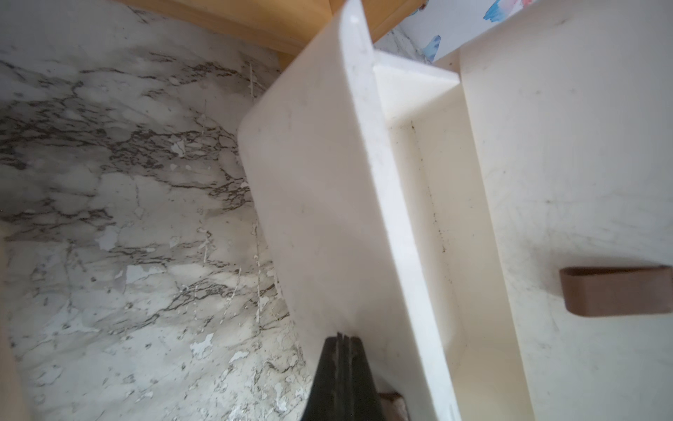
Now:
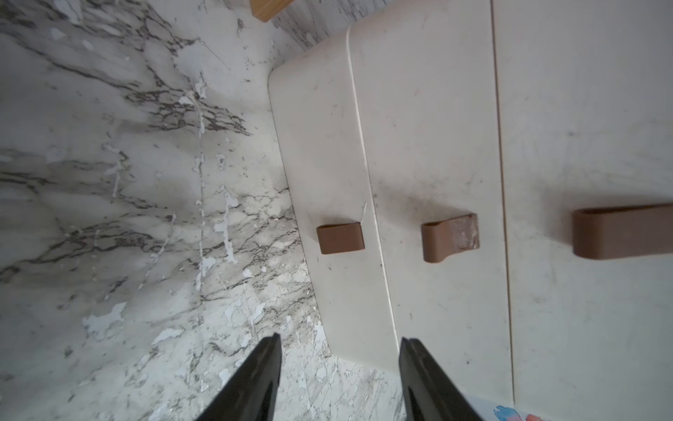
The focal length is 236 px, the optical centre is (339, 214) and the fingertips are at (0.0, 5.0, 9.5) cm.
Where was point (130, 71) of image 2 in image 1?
[211, 175]
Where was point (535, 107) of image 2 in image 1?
[511, 180]
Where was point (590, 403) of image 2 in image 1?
out of view
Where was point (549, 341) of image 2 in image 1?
[561, 386]
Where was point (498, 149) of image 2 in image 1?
[486, 212]
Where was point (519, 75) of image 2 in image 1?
[494, 154]
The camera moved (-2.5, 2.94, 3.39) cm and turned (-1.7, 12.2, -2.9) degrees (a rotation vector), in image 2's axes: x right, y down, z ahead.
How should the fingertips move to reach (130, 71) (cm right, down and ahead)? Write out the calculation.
In image 1: (211, 175)
Lens distortion: small
Corrected for the turn = (211, 175) rotated by (1.7, -12.2, 2.9) degrees = (138, 152)
Shift in y = 152 - 71 = 81 px
Pixels from centre = 152 - 214 = -62 px
Depth = (focal length · move down - pixels from centre · move ahead) / shift = (236 · 2.94 - (-62) · 3.39) / 81 = (693.84 - (-210.18)) / 81 = 904.02 / 81 = 11.2 cm
Right of the camera ≈ -10.0 cm
Down from the camera ≈ -6.4 cm
From the fingertips = (right, down, depth) - fingertips = (-10.0, -6.4, 11.2) - (0.0, 5.0, 9.5) = (-10.0, -11.4, 1.7) cm
Between the fingers? no
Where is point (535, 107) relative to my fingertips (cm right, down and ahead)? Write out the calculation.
In image 1: (511, 180)
Lens distortion: small
Corrected for the turn = (511, 180) rotated by (1.7, -12.2, 2.9) degrees = (445, 184)
Shift in x = 445 - 535 = -90 px
Pixels from centre = 445 - 339 = 106 px
Depth = (focal length · move right - pixels from centre · move ahead) / shift = (236 · (-2.5) - 106 · 3.39) / (-90) = (-590 - 359.34) / (-90) = -949.34 / (-90) = 10.5 cm
Right of the camera ≈ 8.7 cm
Down from the camera ≈ -4.5 cm
From the fingertips = (right, down, depth) - fingertips = (8.7, -4.5, 10.5) - (0.0, 5.0, 9.5) = (8.7, -9.5, 1.0) cm
Between the fingers? no
